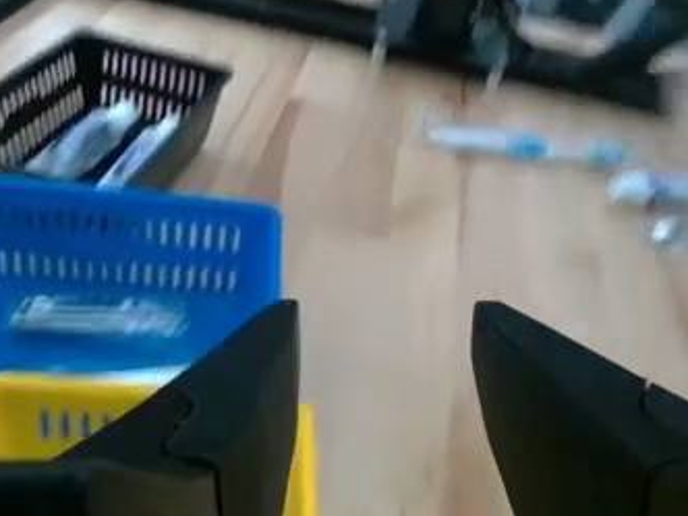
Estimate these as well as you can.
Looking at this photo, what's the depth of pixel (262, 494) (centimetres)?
8.0cm
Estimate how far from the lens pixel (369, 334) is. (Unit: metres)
0.350m
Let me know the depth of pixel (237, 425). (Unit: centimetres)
6.8cm
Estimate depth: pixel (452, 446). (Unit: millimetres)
309mm
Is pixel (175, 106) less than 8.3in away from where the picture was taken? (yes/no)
No
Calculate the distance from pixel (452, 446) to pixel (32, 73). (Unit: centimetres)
31.9cm
